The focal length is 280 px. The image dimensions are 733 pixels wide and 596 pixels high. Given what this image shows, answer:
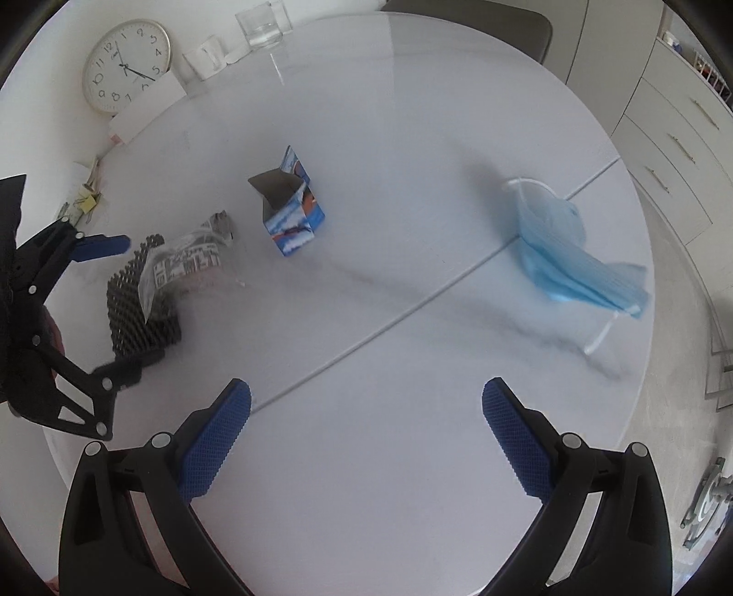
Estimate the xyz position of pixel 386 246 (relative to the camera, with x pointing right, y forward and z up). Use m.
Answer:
(0.016, 0.219, 0.044)

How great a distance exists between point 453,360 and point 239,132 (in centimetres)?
37.0

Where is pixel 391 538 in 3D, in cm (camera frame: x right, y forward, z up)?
(1.9, 15.2, -17.3)

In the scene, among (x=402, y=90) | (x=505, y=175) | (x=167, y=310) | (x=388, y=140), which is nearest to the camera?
(x=167, y=310)

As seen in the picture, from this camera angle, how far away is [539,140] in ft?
0.77

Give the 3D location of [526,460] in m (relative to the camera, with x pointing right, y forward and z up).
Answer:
(0.049, 0.066, -0.049)

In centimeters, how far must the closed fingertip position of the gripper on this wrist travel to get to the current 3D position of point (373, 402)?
6.6

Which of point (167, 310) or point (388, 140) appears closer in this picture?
point (167, 310)

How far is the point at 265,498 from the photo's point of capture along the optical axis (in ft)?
0.56

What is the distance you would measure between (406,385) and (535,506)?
0.483ft

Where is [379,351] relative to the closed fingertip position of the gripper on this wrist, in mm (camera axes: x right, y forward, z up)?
(8, 67, 2)

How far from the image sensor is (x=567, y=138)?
0.767 feet

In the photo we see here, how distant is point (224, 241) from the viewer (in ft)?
0.76

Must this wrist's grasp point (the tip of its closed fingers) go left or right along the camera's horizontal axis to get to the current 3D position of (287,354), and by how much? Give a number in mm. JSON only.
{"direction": "left", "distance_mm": 60}

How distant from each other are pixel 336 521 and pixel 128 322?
263 mm

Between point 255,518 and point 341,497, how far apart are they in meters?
0.08

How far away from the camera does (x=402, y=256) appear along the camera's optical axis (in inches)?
8.46

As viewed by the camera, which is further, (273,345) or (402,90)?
(402,90)

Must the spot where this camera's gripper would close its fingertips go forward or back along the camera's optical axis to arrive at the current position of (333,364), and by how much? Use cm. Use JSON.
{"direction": "forward", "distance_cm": 7.0}

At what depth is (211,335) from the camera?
0.715 feet

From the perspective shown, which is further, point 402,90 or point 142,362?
point 402,90

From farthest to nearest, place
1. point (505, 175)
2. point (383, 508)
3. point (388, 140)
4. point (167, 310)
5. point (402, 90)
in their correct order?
point (402, 90)
point (388, 140)
point (505, 175)
point (167, 310)
point (383, 508)

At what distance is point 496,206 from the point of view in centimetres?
21.7

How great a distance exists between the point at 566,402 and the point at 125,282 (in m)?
0.42

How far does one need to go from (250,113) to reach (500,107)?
335 mm

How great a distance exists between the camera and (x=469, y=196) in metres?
0.22

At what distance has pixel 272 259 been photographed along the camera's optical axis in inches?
9.08
